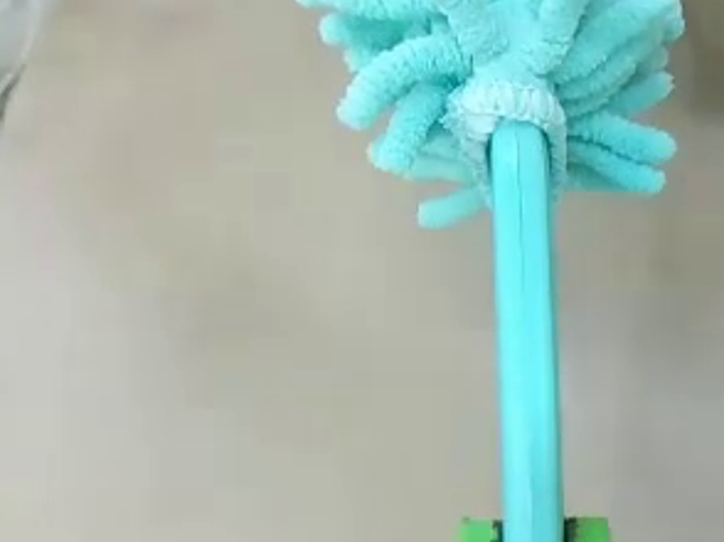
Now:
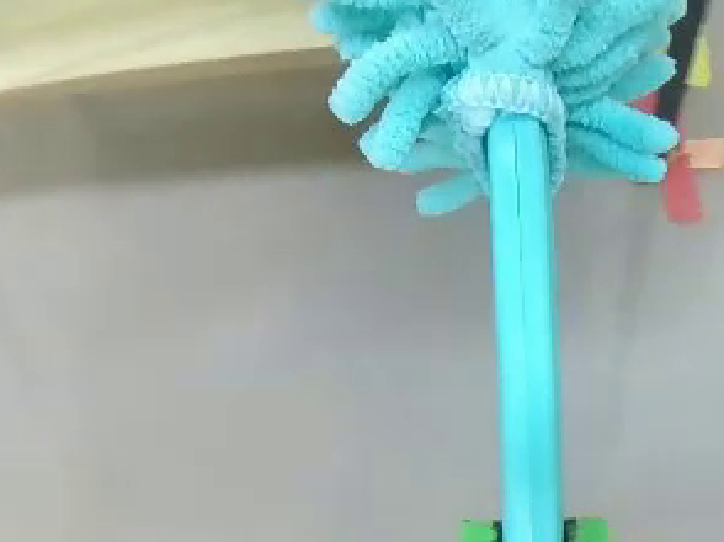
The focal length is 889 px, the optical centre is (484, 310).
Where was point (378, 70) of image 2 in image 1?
moved
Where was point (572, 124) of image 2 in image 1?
moved
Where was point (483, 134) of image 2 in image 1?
moved
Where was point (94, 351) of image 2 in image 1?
[655, 293]
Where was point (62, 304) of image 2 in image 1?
[622, 231]
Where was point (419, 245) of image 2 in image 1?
out of view
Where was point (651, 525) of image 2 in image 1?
out of view
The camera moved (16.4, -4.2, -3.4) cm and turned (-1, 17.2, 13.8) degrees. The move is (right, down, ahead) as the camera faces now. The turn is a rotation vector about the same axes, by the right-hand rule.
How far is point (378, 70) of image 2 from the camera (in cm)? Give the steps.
In image 1: it moved, so can't triangulate
Depth by eye ≈ 14.1 cm
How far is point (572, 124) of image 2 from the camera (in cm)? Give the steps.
In image 1: it moved, so can't triangulate
Depth by eye ≈ 15.1 cm
